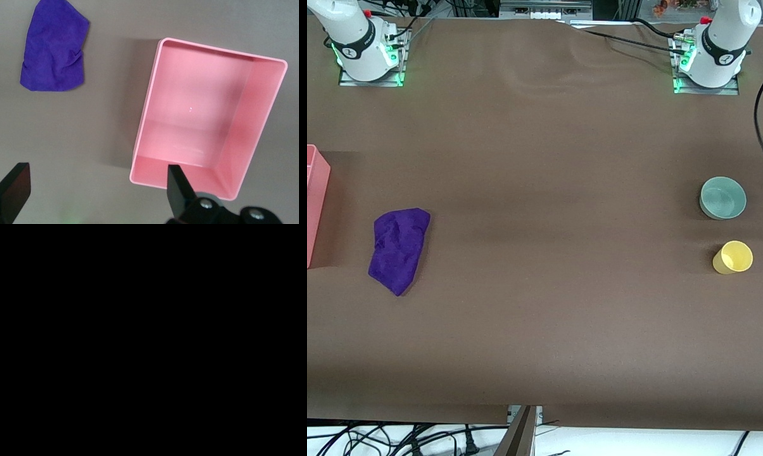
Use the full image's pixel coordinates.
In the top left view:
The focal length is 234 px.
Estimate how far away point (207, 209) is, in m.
0.10
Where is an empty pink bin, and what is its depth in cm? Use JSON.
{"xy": [260, 113], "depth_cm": 47.8}
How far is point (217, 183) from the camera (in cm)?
55.6
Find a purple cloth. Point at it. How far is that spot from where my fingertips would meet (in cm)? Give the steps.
Where the fingertips would meet: at (101, 168), depth: about 16.4 cm
Purple cloth: at (55, 44), depth: about 52.7 cm
Ahead = object depth - fingertip depth = 52.7 - 16.4 = 36.3 cm
Right of the fingertips: about -12.8 cm
Down from the fingertips: about -15.0 cm
Total distance = sqrt(ahead^2 + right^2 + down^2) = sqrt(36.3^2 + (-12.8)^2 + (-15.0)^2) = 41.3 cm
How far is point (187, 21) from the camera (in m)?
0.51
